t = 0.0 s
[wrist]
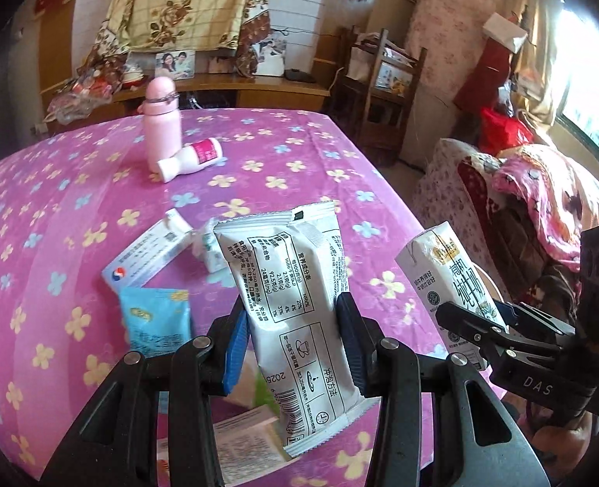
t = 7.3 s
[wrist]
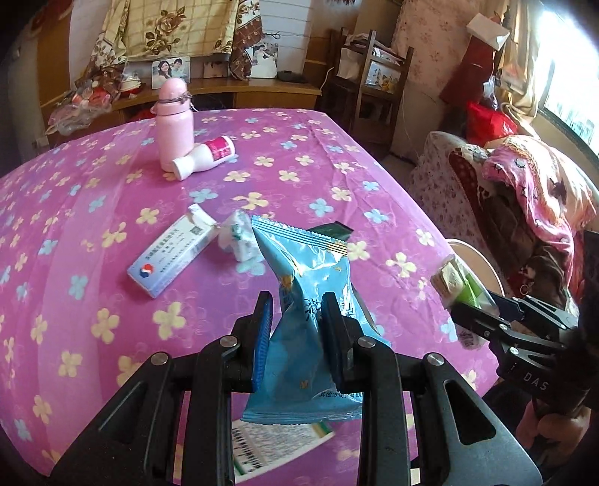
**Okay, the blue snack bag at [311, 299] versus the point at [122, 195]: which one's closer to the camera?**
the blue snack bag at [311, 299]

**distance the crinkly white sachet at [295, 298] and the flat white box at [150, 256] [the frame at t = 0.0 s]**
roughly 206 mm

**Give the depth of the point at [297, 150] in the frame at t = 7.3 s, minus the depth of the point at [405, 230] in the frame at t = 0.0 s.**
93 mm

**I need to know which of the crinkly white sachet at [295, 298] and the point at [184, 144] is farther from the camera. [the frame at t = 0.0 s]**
the point at [184, 144]

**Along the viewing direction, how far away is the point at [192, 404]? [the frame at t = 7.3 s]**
roughly 46 mm

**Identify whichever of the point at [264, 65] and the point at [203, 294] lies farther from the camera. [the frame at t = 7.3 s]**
the point at [264, 65]

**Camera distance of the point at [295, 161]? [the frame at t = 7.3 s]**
roughly 442 mm

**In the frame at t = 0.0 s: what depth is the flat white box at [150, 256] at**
roughly 232 mm

